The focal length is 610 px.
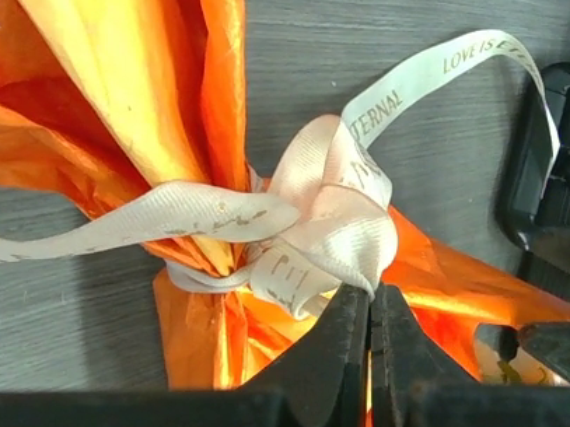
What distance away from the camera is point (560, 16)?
428 millimetres

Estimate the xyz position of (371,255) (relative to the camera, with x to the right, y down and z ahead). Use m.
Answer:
(0.020, 0.009, 0.135)

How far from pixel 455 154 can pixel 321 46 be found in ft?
0.43

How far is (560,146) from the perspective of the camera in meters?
0.43

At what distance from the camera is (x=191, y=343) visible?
0.753 ft

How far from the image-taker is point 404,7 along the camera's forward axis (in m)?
0.32

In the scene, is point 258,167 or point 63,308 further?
point 258,167

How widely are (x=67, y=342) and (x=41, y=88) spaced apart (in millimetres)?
105

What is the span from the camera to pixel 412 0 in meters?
0.33

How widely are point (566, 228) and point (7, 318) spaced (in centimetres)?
22.6

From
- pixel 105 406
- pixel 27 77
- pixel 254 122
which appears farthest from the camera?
pixel 254 122

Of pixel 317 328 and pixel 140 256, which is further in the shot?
pixel 140 256

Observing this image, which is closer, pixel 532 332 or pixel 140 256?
pixel 532 332

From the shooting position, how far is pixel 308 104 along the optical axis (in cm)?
29.4

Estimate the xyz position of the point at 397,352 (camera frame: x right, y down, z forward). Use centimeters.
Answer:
(1.7, 2.1, 9.2)

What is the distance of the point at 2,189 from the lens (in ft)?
0.71

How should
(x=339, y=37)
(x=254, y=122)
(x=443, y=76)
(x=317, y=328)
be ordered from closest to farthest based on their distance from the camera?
(x=317, y=328) → (x=254, y=122) → (x=339, y=37) → (x=443, y=76)

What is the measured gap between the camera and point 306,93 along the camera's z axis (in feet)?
0.95

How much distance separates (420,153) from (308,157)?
21.4 cm

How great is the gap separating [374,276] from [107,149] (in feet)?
0.27

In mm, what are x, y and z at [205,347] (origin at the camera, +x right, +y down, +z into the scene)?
(-27, 48, 223)

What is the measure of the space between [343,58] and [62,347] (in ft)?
0.59

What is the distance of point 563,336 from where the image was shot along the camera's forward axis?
0.703 feet
